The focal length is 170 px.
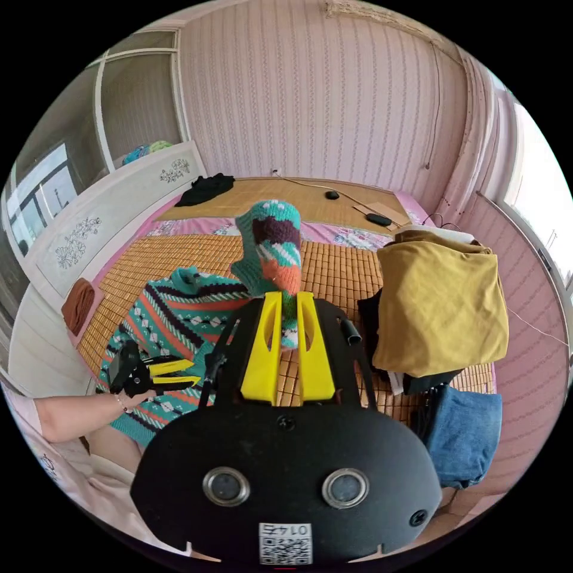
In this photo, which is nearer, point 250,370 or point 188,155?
point 250,370

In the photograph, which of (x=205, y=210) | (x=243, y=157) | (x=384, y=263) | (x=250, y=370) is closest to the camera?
(x=250, y=370)

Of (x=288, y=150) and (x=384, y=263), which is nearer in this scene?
(x=384, y=263)

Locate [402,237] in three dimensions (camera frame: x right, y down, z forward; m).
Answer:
(0.253, -0.115, 0.301)

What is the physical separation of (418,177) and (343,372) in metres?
2.169

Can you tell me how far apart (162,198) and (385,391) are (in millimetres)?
2070

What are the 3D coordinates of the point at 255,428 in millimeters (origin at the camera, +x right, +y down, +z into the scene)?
(-10, 44, 42)

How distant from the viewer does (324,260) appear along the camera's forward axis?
0.701 metres

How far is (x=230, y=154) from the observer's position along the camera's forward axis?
1.482 meters

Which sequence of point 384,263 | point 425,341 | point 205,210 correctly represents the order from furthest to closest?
point 205,210
point 384,263
point 425,341

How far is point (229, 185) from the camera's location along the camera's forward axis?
1.418 metres

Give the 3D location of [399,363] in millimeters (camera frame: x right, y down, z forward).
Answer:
(199, 127, 238)

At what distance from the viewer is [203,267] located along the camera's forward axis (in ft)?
2.314

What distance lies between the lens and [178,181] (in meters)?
1.330

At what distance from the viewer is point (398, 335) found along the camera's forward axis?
0.250 meters

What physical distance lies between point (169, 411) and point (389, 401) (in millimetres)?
612

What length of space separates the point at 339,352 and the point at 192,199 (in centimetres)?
168.7

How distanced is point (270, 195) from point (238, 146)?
0.950 m

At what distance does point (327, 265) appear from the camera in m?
0.683

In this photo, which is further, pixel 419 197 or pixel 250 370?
pixel 419 197

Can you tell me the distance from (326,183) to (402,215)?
779 millimetres

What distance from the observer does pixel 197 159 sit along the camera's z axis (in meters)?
1.469

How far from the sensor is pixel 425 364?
20.4cm
